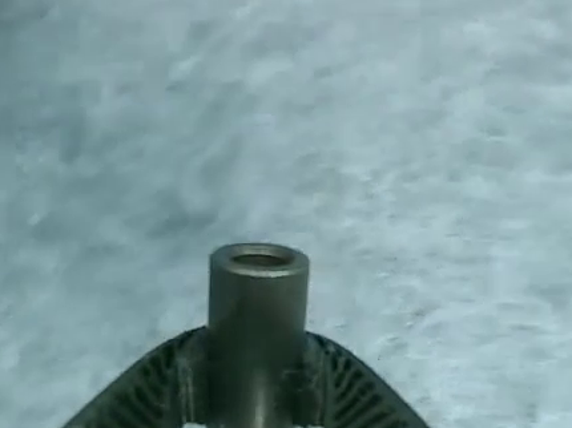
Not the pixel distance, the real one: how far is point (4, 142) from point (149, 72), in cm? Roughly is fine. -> 4 cm
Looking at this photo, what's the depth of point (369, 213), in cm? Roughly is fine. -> 16 cm
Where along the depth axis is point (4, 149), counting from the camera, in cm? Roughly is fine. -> 16 cm
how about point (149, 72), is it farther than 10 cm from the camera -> yes
